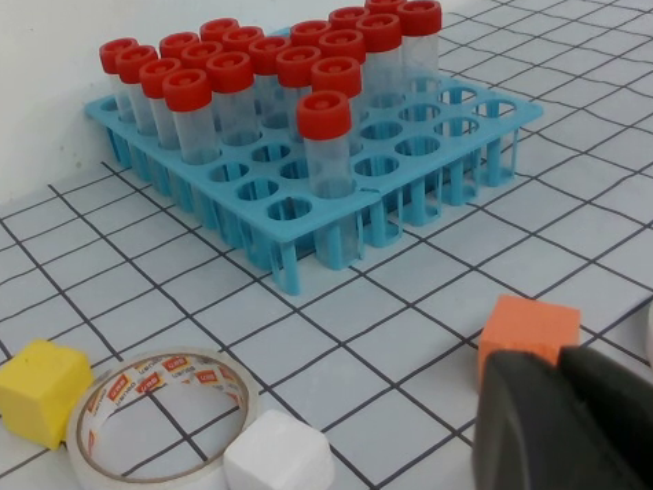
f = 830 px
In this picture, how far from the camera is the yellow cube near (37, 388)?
0.397 m

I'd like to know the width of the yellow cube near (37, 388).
0.040 m

